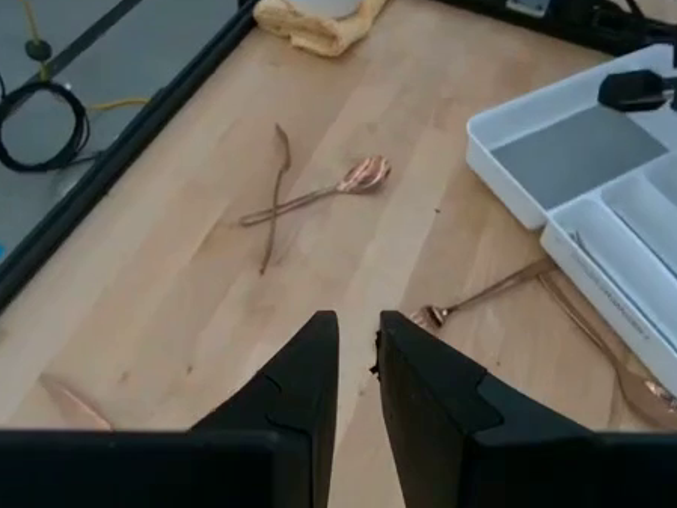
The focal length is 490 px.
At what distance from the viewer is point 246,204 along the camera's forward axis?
1.563 feet

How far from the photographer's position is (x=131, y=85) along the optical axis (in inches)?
69.20

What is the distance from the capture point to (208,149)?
507 mm

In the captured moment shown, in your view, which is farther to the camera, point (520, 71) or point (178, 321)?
point (520, 71)

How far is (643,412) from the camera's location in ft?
1.304

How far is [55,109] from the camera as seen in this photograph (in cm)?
162.3

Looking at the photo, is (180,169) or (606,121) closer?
(180,169)

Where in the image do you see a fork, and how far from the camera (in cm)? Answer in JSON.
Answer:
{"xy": [490, 291], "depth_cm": 44.6}

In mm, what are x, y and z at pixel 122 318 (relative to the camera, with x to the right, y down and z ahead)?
(-183, 55, 405)

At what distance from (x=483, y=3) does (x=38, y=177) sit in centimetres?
144.4

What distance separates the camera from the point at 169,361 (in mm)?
391

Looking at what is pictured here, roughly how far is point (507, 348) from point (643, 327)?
0.105 meters

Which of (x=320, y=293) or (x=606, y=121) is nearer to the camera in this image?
(x=320, y=293)

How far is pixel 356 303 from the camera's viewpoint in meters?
0.432

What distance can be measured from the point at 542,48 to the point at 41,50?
51.26 inches

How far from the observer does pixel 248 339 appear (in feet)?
1.331

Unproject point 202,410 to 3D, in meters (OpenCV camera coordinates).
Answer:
(-0.106, 0.122, 0.374)

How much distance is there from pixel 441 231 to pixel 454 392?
419 mm
